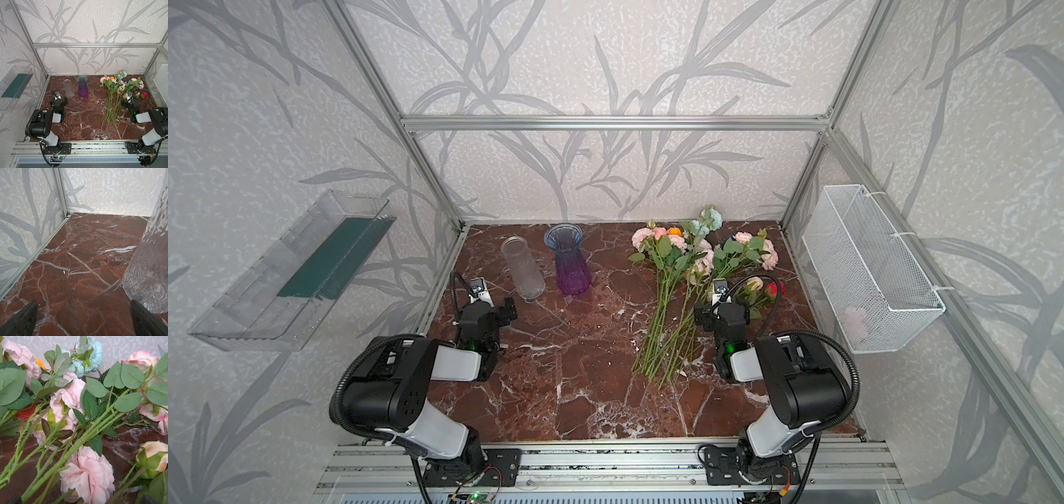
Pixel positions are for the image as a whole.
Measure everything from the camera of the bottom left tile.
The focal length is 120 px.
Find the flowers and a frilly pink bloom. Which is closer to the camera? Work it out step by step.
Flowers: at (61, 412), depth ~ 19.5 cm
Frilly pink bloom: at (89, 477), depth ~ 13.2 cm
Comparison: 13.2 < 19.5
Closer to the camera: frilly pink bloom
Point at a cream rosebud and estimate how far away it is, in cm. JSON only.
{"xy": [154, 458], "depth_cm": 17.0}
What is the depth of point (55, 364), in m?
0.219
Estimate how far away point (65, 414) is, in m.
0.190
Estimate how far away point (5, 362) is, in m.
0.181
